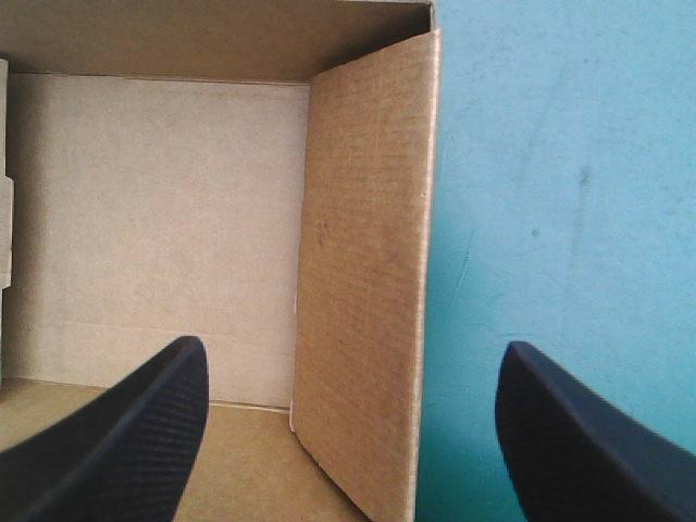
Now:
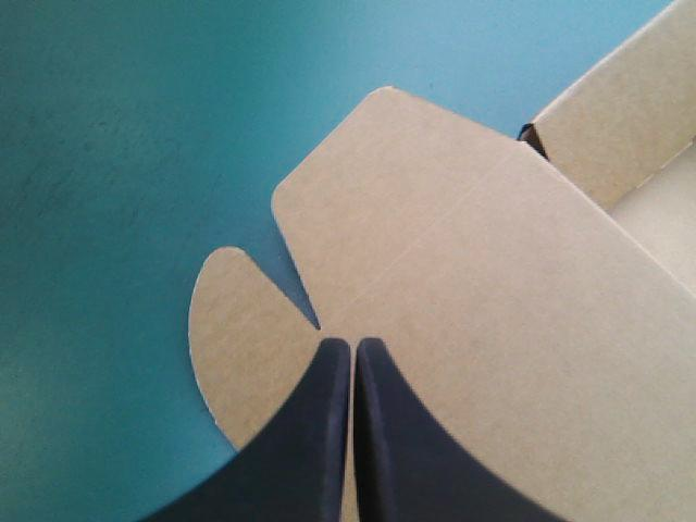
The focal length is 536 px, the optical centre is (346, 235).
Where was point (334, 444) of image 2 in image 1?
on the gripper
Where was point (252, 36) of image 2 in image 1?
out of view
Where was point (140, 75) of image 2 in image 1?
out of view
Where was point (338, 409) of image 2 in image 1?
on the gripper
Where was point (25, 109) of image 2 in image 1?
out of view
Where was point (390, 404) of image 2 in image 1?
on the gripper
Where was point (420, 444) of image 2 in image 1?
on the gripper
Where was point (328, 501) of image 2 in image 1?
on the gripper
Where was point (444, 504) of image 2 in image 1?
on the gripper
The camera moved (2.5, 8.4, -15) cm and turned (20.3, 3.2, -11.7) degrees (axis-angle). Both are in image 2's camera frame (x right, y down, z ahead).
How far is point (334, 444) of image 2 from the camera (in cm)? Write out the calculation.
Same point in image 1: it moves with the camera, so can't triangulate
Depth: about 7.8 cm
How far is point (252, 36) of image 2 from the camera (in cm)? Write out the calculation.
Same point in image 1: out of view, so can't triangulate
Depth: about 49.4 cm
